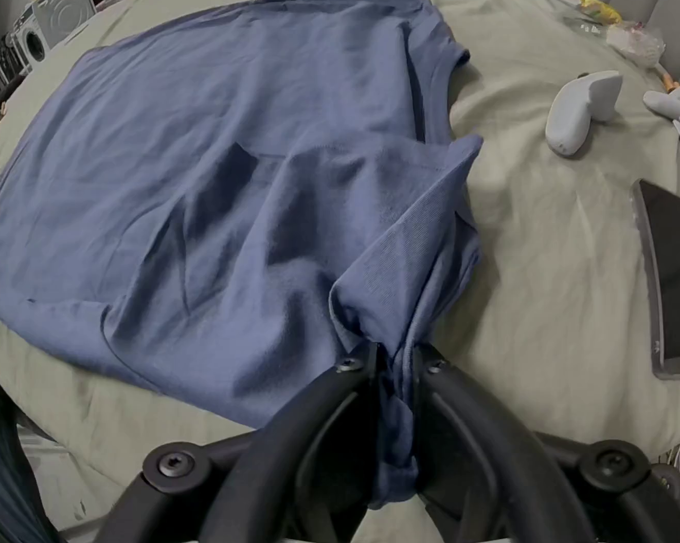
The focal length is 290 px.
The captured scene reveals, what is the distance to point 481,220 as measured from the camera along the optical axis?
0.510ft

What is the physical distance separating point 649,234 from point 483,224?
147mm

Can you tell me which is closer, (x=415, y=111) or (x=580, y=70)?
(x=415, y=111)

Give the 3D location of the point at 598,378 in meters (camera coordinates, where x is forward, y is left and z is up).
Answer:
(0.114, -0.140, -0.069)

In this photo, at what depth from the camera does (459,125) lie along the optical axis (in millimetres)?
183

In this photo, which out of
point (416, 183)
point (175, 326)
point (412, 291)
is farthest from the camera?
point (175, 326)

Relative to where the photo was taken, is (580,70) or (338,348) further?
(580,70)

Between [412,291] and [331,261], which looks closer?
[412,291]

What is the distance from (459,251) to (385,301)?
4.6cm

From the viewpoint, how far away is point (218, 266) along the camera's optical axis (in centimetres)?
16.1

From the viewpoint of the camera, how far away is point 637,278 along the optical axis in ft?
0.418

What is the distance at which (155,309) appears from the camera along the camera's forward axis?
15.7 centimetres

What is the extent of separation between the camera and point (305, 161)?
145 millimetres

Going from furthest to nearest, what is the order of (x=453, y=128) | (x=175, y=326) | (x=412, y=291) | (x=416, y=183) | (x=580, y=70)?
(x=580, y=70) > (x=453, y=128) > (x=175, y=326) > (x=416, y=183) > (x=412, y=291)

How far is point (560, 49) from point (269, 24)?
15.06 inches

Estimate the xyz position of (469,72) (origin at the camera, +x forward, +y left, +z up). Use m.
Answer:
(0.206, -0.114, 0.183)

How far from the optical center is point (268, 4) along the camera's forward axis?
0.272m

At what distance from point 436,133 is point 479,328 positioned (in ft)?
0.433

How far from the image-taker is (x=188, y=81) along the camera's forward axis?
233mm

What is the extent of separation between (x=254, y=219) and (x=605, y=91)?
0.308m

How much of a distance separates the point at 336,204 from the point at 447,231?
57 millimetres

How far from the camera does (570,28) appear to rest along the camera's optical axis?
0.245m

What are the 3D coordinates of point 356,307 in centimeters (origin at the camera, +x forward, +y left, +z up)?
(12.1, -0.7, -1.5)
